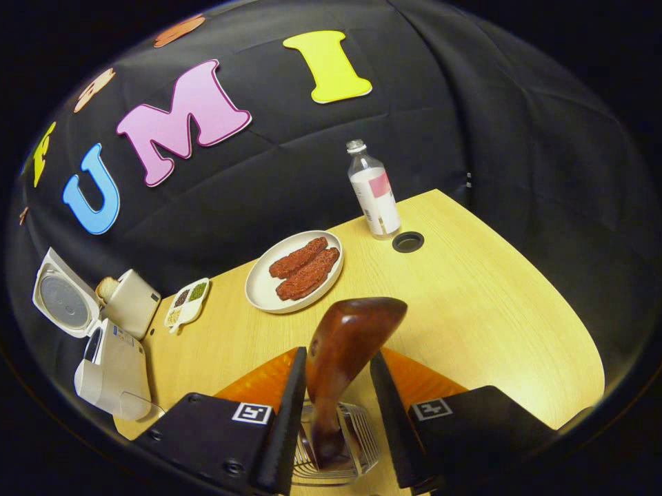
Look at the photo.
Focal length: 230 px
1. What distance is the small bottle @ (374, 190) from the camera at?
328 millimeters
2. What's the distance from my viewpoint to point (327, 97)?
423 millimeters
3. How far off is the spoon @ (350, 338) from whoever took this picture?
66 millimeters
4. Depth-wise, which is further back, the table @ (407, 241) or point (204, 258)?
point (204, 258)
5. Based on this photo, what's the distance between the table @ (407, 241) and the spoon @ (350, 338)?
315 millimeters
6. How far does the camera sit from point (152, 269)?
572 millimeters
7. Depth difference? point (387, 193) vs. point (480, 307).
135 millimeters
